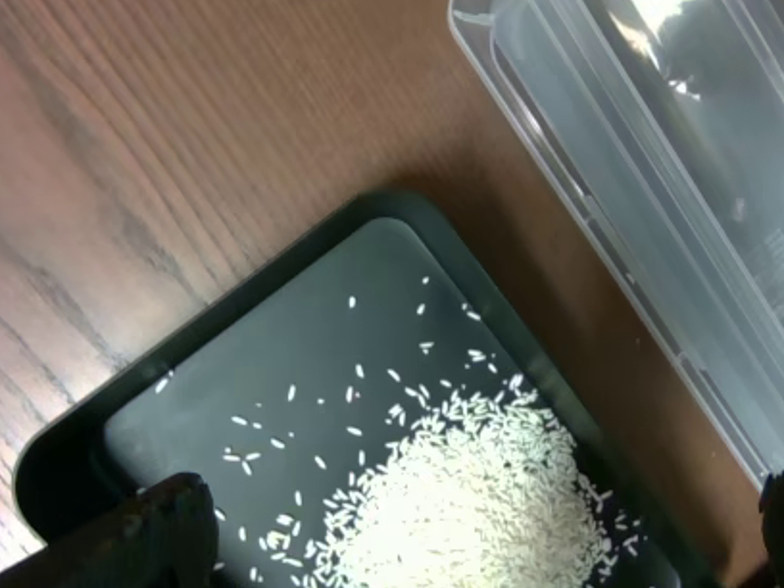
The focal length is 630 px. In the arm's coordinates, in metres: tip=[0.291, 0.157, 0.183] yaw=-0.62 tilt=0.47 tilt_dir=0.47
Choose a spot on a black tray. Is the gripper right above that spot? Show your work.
Black tray: at (148, 429)
Spot straight below the gripper: (385, 343)
Gap right in the picture ≈ -0.100 m
Gap up in the picture ≈ -0.036 m
Picture right, in the arm's axes = (cos(yaw), sin(yaw)) = (cos(-0.62), sin(-0.62)) = (0.814, -0.581)
Picture up, in the arm's axes = (-sin(yaw), cos(yaw)) = (0.581, 0.814)
Move = gap right × picture right + gap up × picture up = -0.100 × (0.814, -0.581) + (-0.036) × (0.581, 0.814) = (-0.102, 0.029) m
New position = tip + move = (0.291, 0.157) + (-0.102, 0.029) = (0.189, 0.186) m
Distance to move = √((-0.102)² + 0.029²) = 0.106 m
Lined up (within 0.02 m)? 0.106 ≥ 0.02, so no
